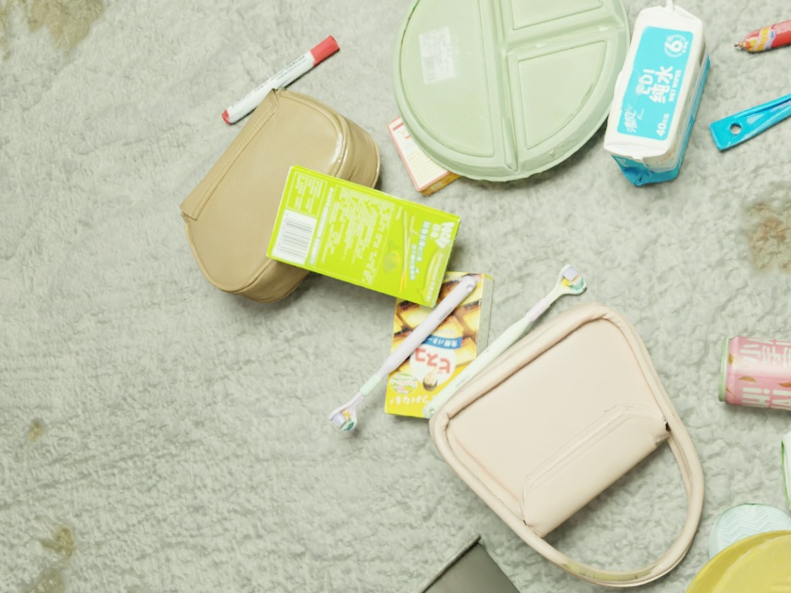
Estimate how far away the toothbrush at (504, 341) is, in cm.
77.7
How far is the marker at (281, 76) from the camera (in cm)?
89.3
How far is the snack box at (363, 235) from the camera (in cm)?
77.3
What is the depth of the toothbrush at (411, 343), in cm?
79.5
